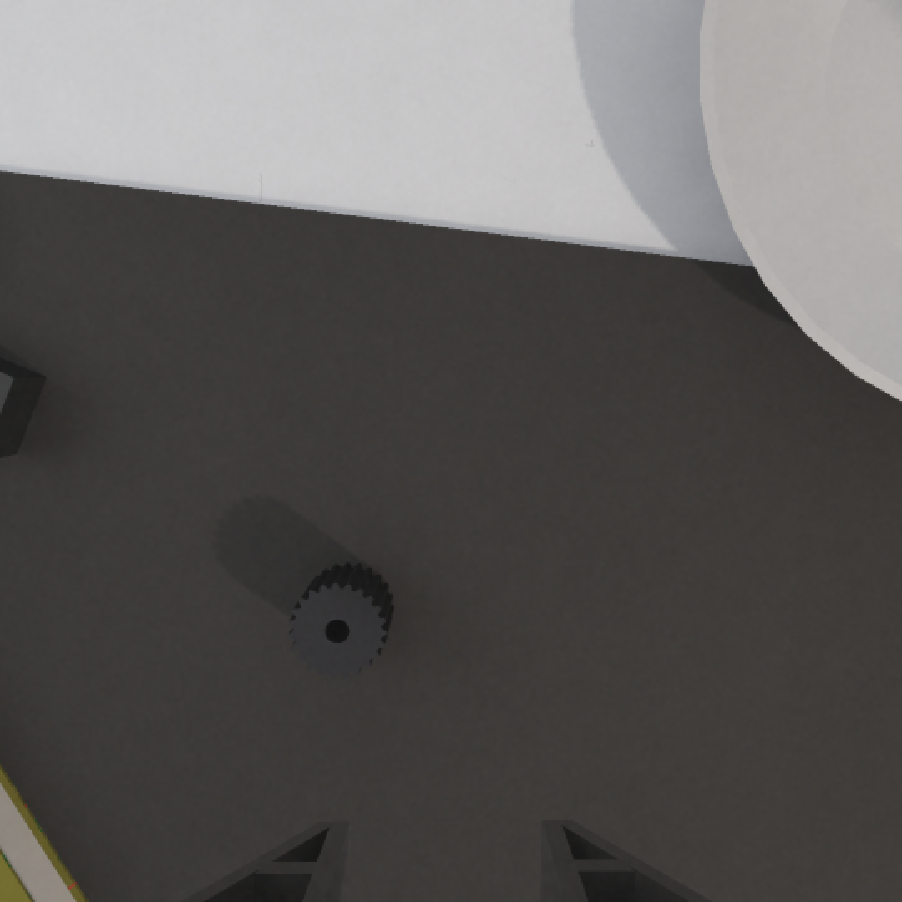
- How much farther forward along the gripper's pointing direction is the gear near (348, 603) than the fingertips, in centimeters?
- 9.3 centimeters
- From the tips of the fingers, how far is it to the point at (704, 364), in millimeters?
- 147 millimeters
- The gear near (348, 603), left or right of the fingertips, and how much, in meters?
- left: 0.023 meters
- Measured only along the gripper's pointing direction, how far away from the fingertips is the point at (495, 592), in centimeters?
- 11.6 centimeters
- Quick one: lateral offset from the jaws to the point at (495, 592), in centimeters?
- right: 1.2 centimeters
